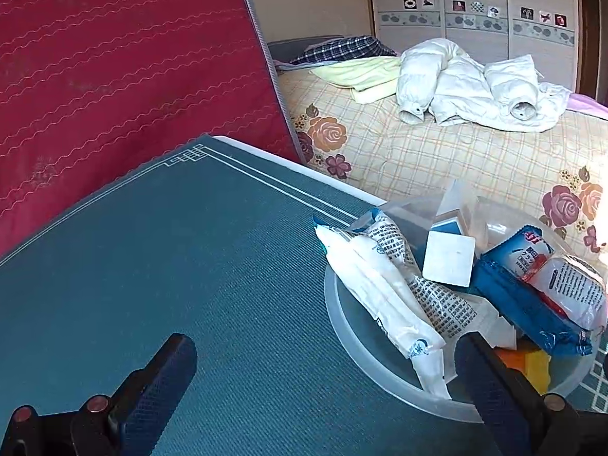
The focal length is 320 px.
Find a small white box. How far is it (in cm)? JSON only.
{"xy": [449, 254], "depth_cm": 18.0}
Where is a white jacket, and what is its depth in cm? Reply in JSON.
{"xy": [441, 80], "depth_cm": 91.2}
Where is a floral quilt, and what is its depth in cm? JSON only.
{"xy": [583, 178], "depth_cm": 73.6}
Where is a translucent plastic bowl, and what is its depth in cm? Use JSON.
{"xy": [361, 335], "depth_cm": 19.8}
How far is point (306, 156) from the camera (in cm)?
99.1
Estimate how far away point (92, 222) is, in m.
0.39
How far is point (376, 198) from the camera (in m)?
0.38
